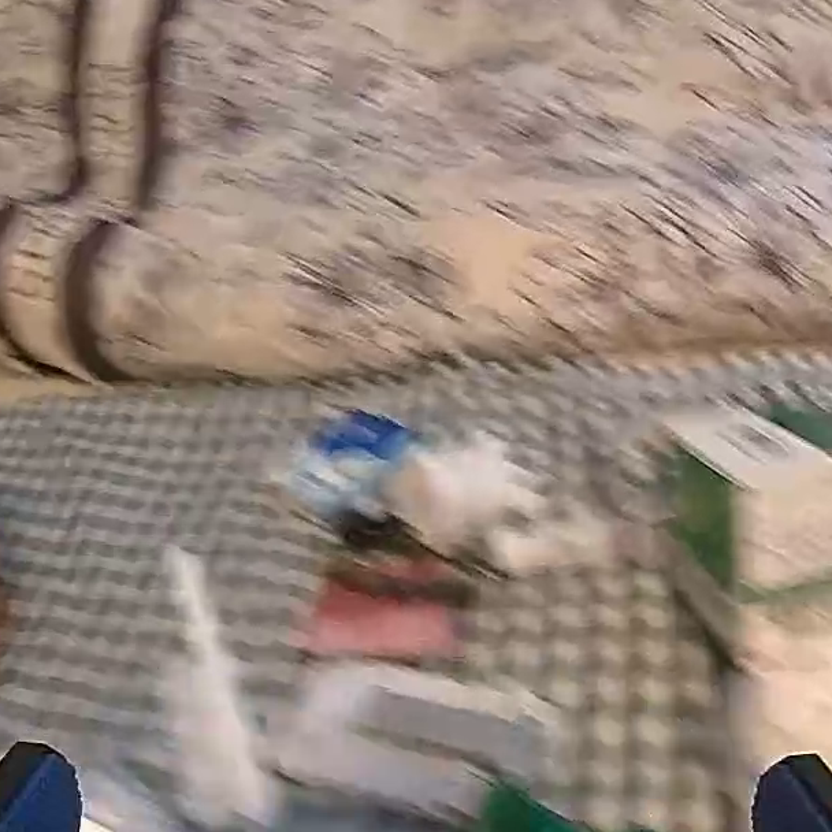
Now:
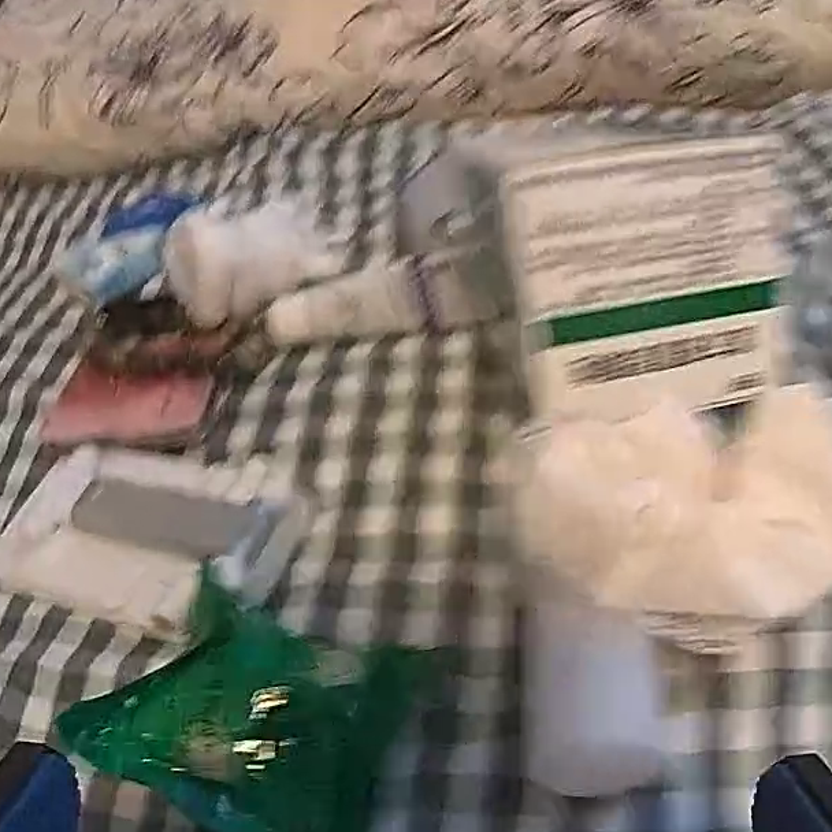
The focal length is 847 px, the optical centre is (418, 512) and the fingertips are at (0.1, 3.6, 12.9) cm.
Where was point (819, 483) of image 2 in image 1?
out of view
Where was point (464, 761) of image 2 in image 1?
out of view
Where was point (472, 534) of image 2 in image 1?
[682, 740]
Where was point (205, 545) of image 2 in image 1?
[477, 750]
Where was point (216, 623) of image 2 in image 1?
[507, 815]
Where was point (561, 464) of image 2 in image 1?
[766, 696]
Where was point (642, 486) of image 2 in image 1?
[831, 716]
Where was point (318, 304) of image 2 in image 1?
[535, 541]
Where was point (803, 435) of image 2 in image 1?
out of view
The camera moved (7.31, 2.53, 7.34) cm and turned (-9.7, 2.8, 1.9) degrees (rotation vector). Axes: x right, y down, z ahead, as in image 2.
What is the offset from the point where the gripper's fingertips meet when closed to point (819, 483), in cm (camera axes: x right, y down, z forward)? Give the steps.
In image 1: out of view, so can't triangulate
Depth ≈ 18.6 cm
Right of the camera ≈ 9.6 cm
Down from the camera ≈ -0.7 cm
From the fingertips = (right, down, depth) - fingertips = (9.6, -0.7, 18.6) - (0.1, 3.6, 12.9) = (9.5, -4.3, 5.7) cm
If I closed now, would that point be between the fingertips? no
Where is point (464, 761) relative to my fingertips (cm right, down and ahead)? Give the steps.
In image 1: out of view, so can't triangulate
Depth ≈ 20.5 cm
Right of the camera ≈ 1.1 cm
Down from the camera ≈ 6.2 cm
From the fingertips = (right, down, depth) - fingertips = (1.1, 6.2, 20.5) - (0.1, 3.6, 12.9) = (1.0, 2.6, 7.6) cm
If I closed now, would that point be between the fingertips? no
